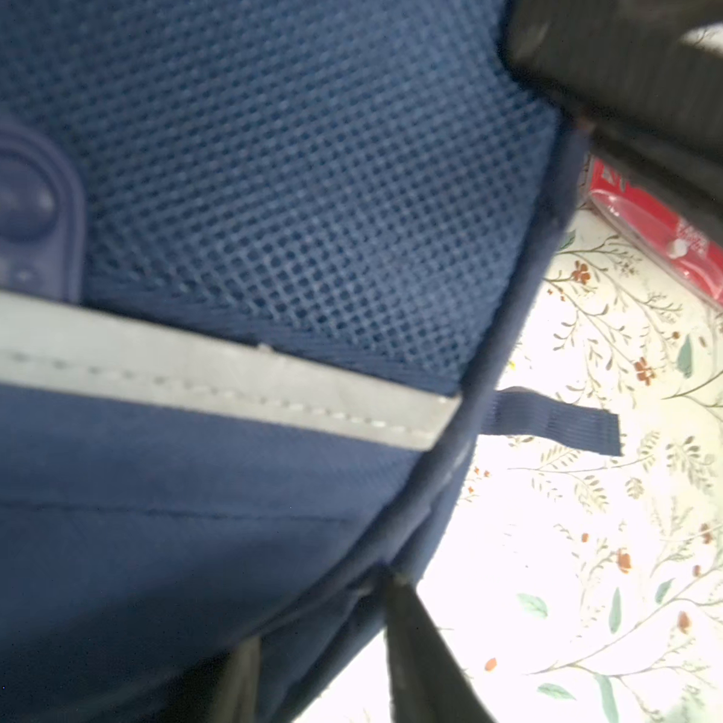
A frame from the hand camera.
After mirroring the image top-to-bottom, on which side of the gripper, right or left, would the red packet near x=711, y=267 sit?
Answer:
right
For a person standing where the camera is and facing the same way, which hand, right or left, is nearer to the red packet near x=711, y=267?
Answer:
right
